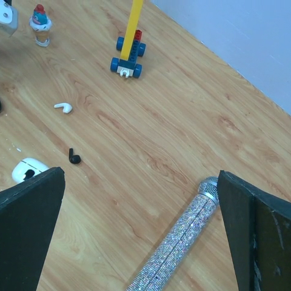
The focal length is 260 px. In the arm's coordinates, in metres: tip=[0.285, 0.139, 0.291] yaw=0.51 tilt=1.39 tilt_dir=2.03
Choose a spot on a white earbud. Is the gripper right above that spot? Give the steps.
White earbud: pixel (65, 107)
Going straight down, the gripper lands at: (97, 244)
Error right in the picture ≈ -0.080 m
Error up in the picture ≈ 0.226 m
Picture right, in the arm's axes = (cos(yaw), sin(yaw)) = (cos(0.51), sin(0.51)) = (0.873, 0.488)
Picture up, in the arm's axes = (-sin(yaw), cos(yaw)) = (-0.488, 0.873)
Move = error right × picture right + error up × picture up = -0.080 × (0.873, 0.488) + 0.226 × (-0.488, 0.873) = (-0.180, 0.158) m
Goal = tip + move = (0.285, 0.139) + (-0.180, 0.158) = (0.105, 0.297) m
Distance to move = √((-0.180)² + 0.158²) = 0.240 m
Lined up (within 0.02 m)? 0.240 ≥ 0.02, so no
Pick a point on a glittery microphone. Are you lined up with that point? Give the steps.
Glittery microphone: pixel (181, 237)
Going straight down, the gripper lands at: (97, 244)
Error right in the picture ≈ 0.118 m
Error up in the picture ≈ 0.010 m
Picture right, in the arm's axes = (cos(yaw), sin(yaw)) = (cos(0.51), sin(0.51)) = (0.873, 0.488)
Picture up, in the arm's axes = (-sin(yaw), cos(yaw)) = (-0.488, 0.873)
Move = error right × picture right + error up × picture up = 0.118 × (0.873, 0.488) + 0.010 × (-0.488, 0.873) = (0.098, 0.066) m
Goal = tip + move = (0.285, 0.139) + (0.098, 0.066) = (0.383, 0.205) m
Distance to move = √(0.098² + 0.066²) = 0.118 m
Lined up (within 0.02 m)? 0.118 ≥ 0.02, so no
